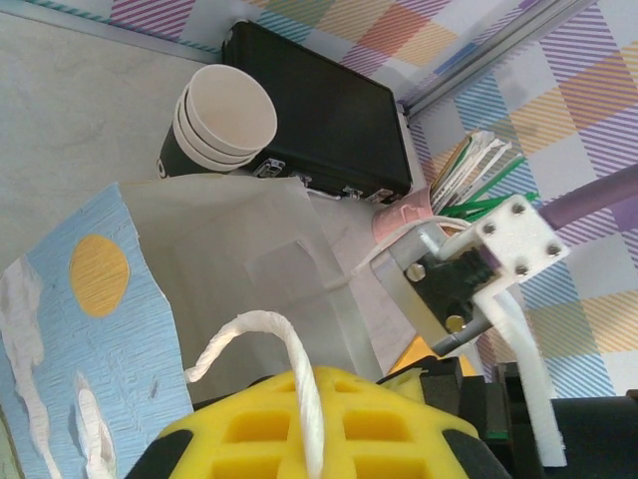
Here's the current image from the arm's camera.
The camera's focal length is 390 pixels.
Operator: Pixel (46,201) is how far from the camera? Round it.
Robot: Around 37 centimetres.
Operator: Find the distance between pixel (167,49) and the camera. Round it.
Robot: The camera is 52 centimetres from pixel (167,49).
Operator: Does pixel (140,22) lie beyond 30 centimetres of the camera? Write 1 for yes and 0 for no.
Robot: 1
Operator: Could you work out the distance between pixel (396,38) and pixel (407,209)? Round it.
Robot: That's roughly 30 centimetres.
